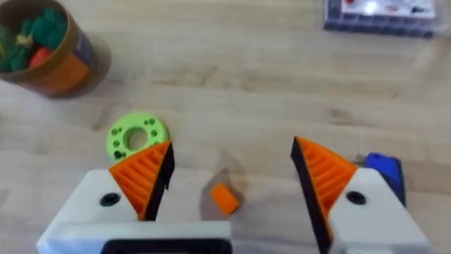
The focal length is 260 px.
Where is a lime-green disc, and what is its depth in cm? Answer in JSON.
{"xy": [138, 121], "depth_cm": 39.0}
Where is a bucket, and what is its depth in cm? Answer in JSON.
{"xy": [60, 77], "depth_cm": 37.3}
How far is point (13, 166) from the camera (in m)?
0.396
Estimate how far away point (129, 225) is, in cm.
10.1
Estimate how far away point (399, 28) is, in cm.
42.9
